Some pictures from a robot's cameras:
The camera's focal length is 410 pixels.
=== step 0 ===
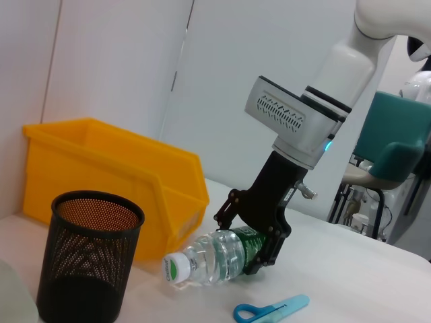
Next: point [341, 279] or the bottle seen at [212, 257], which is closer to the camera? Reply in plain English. That's the bottle seen at [212, 257].
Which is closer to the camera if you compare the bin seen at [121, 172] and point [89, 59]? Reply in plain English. It looks like the bin seen at [121, 172] is nearer.
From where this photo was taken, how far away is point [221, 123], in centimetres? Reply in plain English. 86.8 cm.
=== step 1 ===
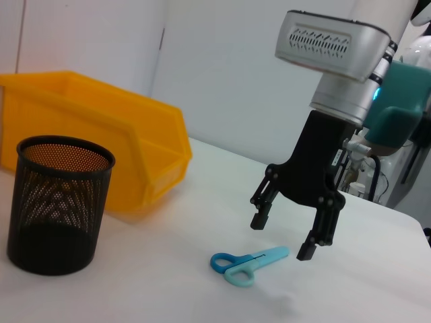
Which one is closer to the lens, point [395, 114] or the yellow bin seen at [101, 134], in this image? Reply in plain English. The yellow bin seen at [101, 134], by the look of it.
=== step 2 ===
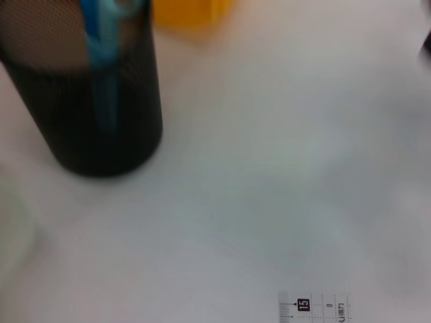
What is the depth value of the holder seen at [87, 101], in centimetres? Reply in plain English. The holder seen at [87, 101] sits about 20.7 cm away.
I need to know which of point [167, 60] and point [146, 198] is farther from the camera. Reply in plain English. The farther one is point [167, 60].
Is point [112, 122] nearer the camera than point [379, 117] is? Yep
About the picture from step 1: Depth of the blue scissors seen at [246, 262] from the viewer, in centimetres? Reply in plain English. 45.7 cm.
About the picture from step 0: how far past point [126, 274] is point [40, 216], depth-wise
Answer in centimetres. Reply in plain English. Roughly 14.2 cm.
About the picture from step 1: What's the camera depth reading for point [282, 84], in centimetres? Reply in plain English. Roughly 81.0 cm from the viewpoint.
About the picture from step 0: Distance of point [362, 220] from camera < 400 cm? Yep
